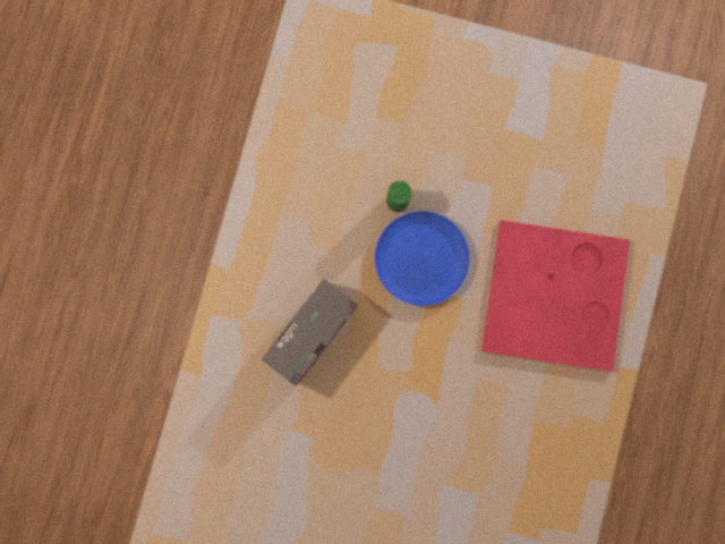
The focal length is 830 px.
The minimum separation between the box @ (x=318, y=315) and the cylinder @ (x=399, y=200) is 13 centimeters.
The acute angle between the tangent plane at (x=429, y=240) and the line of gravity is 90°.
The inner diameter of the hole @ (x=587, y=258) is 4 centimeters.
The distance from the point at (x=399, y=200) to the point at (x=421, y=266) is 11 centimeters.
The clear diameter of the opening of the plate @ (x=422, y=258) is 13 centimeters.
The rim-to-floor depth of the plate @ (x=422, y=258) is 1 centimeter.
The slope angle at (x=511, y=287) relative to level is 0°.
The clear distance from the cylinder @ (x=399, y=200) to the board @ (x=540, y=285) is 13 centimeters.
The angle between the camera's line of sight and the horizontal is 85°.
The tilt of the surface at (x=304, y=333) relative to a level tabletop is 0°.
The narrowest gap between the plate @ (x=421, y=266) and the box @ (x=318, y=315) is 4 centimeters.
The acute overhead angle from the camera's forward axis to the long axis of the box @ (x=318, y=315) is 38°.
